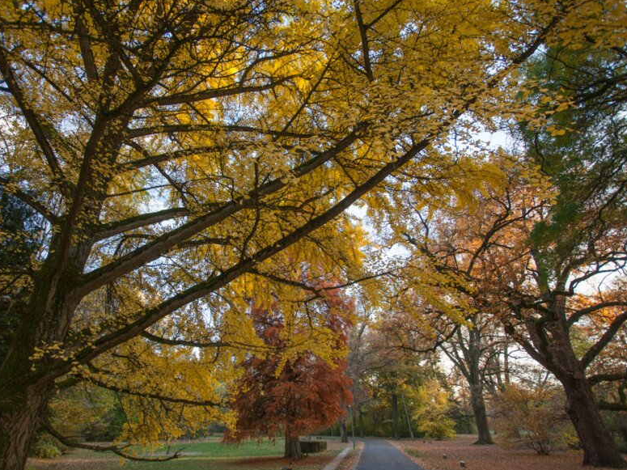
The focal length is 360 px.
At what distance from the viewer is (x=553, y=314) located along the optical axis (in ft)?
29.5

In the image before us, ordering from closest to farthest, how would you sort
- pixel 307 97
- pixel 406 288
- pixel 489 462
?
pixel 307 97
pixel 406 288
pixel 489 462

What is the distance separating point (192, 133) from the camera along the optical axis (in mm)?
4623

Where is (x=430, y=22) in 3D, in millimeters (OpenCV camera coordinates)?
(1136, -2098, 3596)

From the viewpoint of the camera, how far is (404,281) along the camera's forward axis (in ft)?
15.8

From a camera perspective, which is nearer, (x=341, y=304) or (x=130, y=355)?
(x=130, y=355)

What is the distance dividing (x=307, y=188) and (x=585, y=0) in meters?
3.21

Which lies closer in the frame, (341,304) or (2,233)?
(2,233)

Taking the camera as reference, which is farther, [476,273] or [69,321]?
[476,273]

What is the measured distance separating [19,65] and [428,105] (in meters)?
4.08

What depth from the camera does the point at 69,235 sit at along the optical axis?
3252mm

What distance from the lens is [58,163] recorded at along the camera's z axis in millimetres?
4209

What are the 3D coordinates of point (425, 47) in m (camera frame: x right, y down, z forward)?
(1.12, -1.90, 3.69)

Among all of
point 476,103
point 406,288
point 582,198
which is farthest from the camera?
point 582,198

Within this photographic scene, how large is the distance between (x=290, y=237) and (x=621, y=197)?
6127mm

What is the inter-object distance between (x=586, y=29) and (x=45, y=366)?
17.6ft

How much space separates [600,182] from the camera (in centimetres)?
621

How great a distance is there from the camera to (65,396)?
12.4m

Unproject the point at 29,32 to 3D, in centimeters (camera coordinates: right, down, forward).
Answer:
(-231, -164, 276)

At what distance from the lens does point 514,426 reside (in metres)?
16.8

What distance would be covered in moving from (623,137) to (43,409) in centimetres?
858

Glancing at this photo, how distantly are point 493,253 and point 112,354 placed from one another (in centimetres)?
992

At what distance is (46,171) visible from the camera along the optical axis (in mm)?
4455
